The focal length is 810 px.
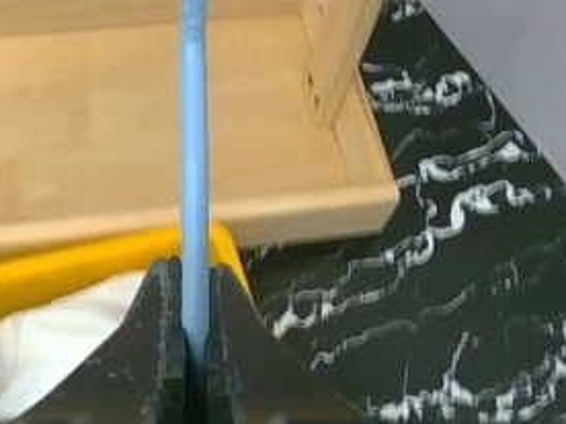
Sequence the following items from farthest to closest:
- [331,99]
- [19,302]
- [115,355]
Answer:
[331,99]
[19,302]
[115,355]

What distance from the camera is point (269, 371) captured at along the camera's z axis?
0.09m

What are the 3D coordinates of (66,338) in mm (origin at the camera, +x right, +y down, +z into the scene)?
(-134, 78, 490)

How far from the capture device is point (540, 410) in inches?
23.53

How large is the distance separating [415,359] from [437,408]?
0.04 m

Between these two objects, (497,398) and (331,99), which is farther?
(331,99)

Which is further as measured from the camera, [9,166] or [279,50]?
[279,50]

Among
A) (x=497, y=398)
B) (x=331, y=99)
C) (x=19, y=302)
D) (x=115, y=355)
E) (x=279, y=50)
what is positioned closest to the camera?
(x=115, y=355)

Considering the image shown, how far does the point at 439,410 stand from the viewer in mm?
584

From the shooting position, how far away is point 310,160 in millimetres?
654

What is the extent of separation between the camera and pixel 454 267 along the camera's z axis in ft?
2.10

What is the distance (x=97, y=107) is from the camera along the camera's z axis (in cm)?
64.5

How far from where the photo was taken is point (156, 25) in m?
0.69

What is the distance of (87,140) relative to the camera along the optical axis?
0.63 m

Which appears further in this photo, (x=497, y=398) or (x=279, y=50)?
(x=279, y=50)

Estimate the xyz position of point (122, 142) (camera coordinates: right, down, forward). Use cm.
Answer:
(-12.9, -5.6, 63.3)

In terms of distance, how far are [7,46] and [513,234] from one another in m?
0.45

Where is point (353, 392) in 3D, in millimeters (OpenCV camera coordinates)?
(48, 126, 579)

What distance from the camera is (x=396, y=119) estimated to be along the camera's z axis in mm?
699

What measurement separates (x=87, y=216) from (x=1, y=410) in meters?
0.17

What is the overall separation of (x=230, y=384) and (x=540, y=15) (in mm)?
624

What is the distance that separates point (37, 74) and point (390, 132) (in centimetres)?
30.1

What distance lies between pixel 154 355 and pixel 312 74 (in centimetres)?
58.1
